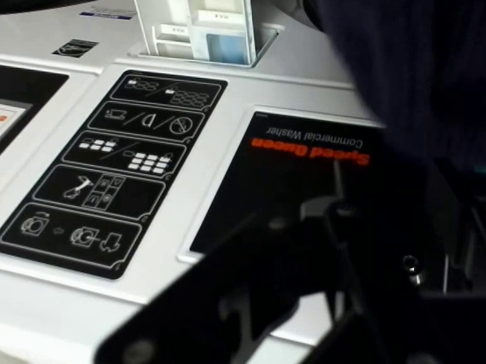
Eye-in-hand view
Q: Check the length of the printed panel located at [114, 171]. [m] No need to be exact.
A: approximately 0.20m
